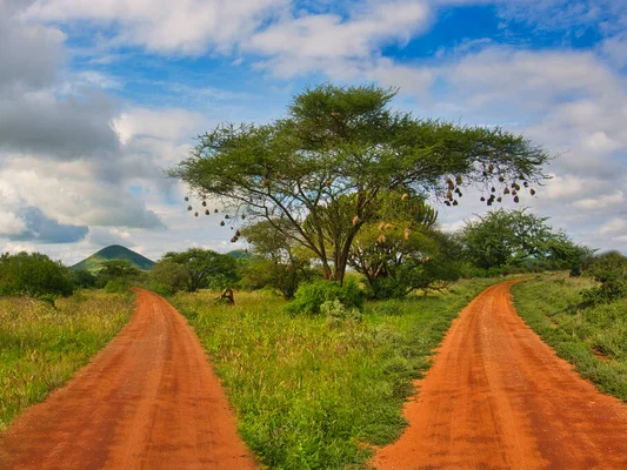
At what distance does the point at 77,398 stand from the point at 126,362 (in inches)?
127

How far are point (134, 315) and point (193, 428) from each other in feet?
54.7

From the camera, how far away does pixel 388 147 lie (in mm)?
21121

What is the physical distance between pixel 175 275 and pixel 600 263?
165 ft

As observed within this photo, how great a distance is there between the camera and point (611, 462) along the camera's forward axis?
5.52 meters

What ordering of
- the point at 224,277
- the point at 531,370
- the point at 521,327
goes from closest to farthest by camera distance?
the point at 531,370 → the point at 521,327 → the point at 224,277

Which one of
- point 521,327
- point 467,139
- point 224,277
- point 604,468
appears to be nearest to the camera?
point 604,468

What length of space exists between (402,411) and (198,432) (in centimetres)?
320

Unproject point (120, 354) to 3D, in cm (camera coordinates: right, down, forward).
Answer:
(-505, 312, 1265)

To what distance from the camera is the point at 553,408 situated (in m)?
7.42

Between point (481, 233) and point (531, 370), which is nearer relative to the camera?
point (531, 370)

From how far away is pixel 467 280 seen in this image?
54307 millimetres

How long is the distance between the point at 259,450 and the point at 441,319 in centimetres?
1245

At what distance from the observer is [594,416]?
7.01 metres

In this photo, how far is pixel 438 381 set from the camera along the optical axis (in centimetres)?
937

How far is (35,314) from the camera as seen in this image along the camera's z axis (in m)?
19.4

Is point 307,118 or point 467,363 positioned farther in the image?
point 307,118

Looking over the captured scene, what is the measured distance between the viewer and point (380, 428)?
270 inches

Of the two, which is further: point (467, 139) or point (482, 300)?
point (482, 300)

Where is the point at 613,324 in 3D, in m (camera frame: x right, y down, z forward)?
(8.73, 2.61, 13.68)

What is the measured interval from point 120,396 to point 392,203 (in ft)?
46.9

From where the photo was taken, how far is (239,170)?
21.3 metres

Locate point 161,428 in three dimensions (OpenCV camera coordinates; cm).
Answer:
(-222, 283, 706)
